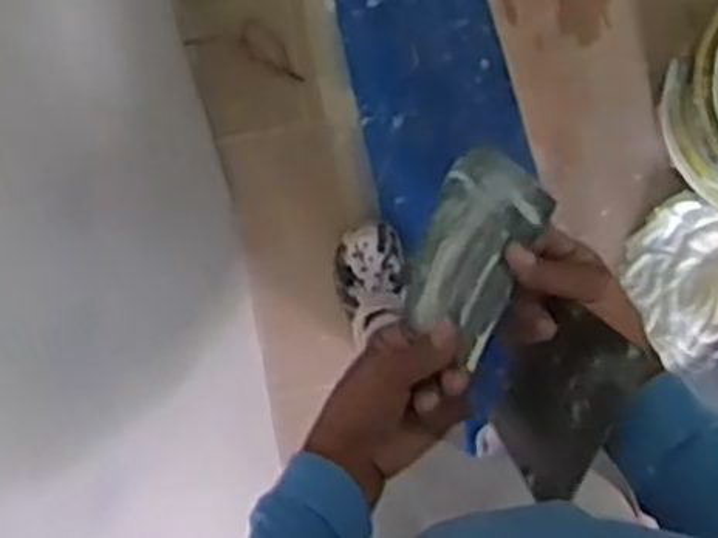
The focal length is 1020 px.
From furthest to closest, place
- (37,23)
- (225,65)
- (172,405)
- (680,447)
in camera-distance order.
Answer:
(225,65) → (172,405) → (37,23) → (680,447)

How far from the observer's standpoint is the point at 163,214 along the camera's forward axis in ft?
4.119

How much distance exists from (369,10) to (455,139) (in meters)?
0.250

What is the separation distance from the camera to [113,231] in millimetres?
1119

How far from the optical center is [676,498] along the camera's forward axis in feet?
1.982

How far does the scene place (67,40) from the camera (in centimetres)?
107.9

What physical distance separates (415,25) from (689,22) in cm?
77.8

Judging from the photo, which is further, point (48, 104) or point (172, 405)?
point (172, 405)

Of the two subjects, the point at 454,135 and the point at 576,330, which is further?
the point at 454,135

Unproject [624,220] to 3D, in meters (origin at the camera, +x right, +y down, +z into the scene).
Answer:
(0.230, -0.042, 0.882)

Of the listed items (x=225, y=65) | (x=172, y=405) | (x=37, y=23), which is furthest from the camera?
(x=225, y=65)

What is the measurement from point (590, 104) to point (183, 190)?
638mm

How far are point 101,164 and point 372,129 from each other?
1.992 ft

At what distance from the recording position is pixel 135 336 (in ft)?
3.660

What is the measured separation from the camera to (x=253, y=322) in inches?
64.56

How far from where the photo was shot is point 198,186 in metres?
1.437

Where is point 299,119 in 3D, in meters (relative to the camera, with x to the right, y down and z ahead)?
(-0.094, -0.236, 1.612)

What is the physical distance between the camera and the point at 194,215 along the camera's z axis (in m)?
1.383

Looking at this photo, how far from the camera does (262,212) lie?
5.258 ft

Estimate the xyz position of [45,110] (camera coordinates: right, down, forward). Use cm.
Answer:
(-31.7, -16.1, 103.4)

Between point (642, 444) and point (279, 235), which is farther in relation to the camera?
point (279, 235)

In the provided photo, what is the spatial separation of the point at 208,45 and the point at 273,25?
0.109m

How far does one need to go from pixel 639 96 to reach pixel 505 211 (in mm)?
291
